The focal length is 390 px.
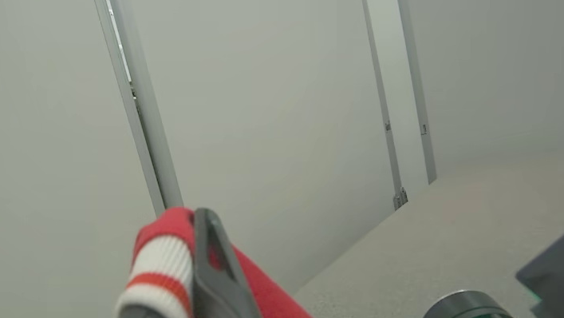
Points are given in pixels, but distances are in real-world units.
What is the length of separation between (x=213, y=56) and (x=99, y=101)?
320 mm

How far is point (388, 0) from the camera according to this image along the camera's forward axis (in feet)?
4.876

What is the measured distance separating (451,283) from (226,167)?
1.693 ft

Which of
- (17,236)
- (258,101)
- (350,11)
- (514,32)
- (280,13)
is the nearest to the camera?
(17,236)

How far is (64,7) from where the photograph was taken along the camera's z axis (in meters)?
0.630

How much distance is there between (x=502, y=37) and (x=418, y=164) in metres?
0.503

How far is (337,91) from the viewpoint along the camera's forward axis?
133.8 cm

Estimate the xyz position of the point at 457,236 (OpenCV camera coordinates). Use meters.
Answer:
(0.300, 0.137, 0.737)

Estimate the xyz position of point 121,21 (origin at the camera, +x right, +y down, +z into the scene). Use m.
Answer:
(-0.303, -0.265, 0.721)

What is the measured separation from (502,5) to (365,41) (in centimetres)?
40.7

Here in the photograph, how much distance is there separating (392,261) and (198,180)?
41.4cm

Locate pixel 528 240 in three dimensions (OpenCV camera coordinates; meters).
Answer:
(0.375, 0.128, 0.670)

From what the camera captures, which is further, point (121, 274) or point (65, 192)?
point (121, 274)

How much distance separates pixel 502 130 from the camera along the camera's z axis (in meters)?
1.382

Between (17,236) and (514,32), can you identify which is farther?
(514,32)

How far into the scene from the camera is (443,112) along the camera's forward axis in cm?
148.4

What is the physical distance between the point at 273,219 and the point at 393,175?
759 mm

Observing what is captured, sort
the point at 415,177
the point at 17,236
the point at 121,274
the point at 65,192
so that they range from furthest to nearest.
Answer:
the point at 415,177
the point at 121,274
the point at 65,192
the point at 17,236

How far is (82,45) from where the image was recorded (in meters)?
0.652

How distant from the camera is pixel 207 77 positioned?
0.884m

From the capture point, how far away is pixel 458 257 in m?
0.656

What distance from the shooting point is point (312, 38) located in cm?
124.0

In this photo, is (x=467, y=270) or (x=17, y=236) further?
(x=467, y=270)
